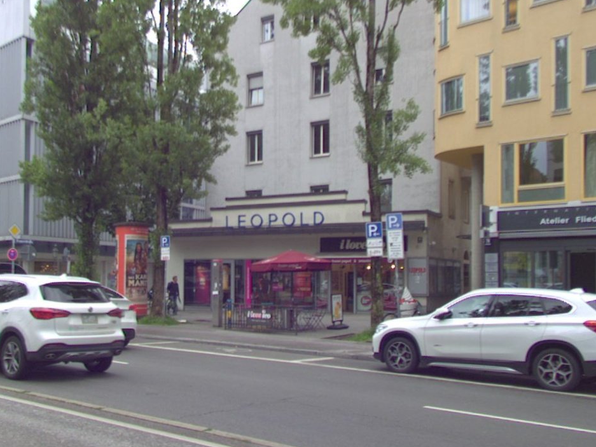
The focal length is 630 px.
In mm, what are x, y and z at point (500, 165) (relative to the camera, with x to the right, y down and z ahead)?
(6762, -1875, 23132)

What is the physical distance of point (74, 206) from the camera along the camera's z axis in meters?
26.4

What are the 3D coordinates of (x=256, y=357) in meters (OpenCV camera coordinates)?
(-0.98, 3.05, 14.83)

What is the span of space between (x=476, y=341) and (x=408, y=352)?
51.1 inches

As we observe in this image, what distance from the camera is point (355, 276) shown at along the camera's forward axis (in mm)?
34076

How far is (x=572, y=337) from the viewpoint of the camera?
34.6 feet

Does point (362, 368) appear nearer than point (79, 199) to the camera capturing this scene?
Yes

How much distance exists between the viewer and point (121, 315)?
9294 millimetres

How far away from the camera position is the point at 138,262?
83.6 ft

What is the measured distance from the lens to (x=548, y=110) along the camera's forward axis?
22369 mm

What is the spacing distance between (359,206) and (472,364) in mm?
19465

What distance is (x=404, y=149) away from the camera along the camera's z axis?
61.8 feet

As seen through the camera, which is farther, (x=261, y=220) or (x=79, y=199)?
(x=261, y=220)

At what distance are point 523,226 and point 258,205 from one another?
45.0 feet

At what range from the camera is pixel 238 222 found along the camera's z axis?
103ft

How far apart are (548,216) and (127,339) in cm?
1671

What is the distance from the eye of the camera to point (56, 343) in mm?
8679

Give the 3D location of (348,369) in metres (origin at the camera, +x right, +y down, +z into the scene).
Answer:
(0.94, 2.75, 12.44)

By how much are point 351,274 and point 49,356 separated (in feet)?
86.6

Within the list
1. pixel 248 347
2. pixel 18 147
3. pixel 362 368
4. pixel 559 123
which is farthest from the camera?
pixel 18 147

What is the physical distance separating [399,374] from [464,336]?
1.34 meters

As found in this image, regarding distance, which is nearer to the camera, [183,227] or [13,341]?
[13,341]

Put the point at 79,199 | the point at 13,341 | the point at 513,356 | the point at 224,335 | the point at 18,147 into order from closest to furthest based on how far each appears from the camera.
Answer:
the point at 13,341 < the point at 513,356 < the point at 224,335 < the point at 79,199 < the point at 18,147
